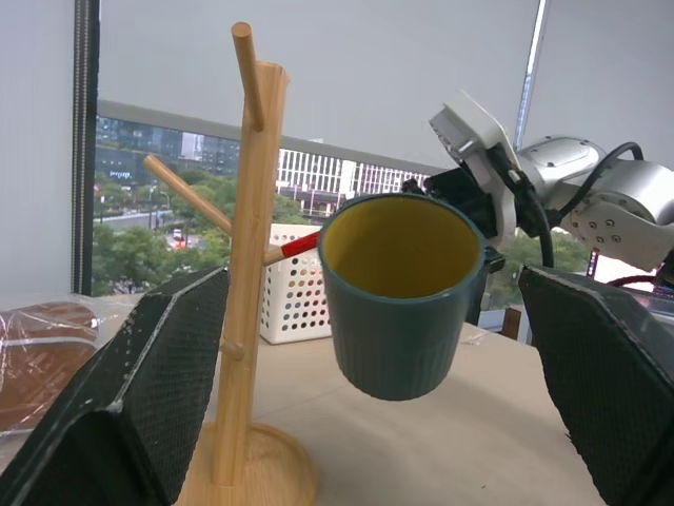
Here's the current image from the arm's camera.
(1) What's the camera depth reading for the spot at pixel (667,220)?
[A] 275 mm
[B] 834 mm
[C] 1452 mm
[D] 479 mm
Solution: [A]
(2) depth of the spot at pixel (597,396)
[A] 139 mm
[B] 98 mm
[C] 69 mm
[D] 48 mm
Solution: [C]
(3) Of the spot at pixel (249,42) and the spot at pixel (570,346), which sits deeper in the scene?
[A] the spot at pixel (249,42)
[B] the spot at pixel (570,346)
Solution: [A]
(4) From the camera, how far is the spot at pixel (25,323)?
[A] 319 mm
[B] 575 mm
Solution: [A]
(5) Judging from the image, how far is the spot at pixel (337,320) from the spot at pixel (249,42)?
[A] 245 mm
[B] 428 mm
[C] 140 mm
Solution: [C]
(6) How far into the scene is the spot at pixel (279,465), counting from the camera?
[A] 458 mm
[B] 315 mm
[C] 666 mm
[D] 217 mm
Solution: [B]
